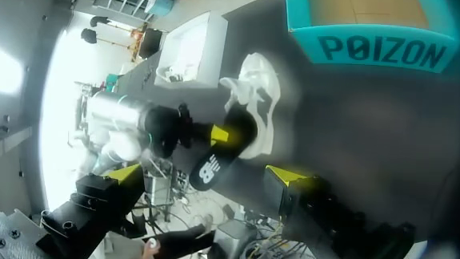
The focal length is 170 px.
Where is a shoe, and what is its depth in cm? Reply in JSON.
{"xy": [256, 88], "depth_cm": 41.2}
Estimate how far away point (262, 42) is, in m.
0.49
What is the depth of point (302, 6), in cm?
32.0
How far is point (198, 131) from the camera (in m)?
0.37
